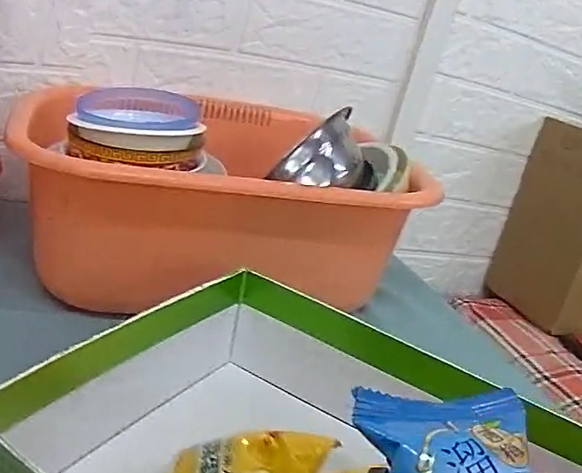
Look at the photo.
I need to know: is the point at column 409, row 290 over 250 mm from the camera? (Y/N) Y
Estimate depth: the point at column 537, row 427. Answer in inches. about 12.8 in
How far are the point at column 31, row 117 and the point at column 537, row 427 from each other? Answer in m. about 0.412 m
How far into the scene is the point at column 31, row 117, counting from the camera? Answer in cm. about 47.2 cm
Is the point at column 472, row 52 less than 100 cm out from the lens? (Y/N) Y
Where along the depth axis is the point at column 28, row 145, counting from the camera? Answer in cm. about 39.3 cm
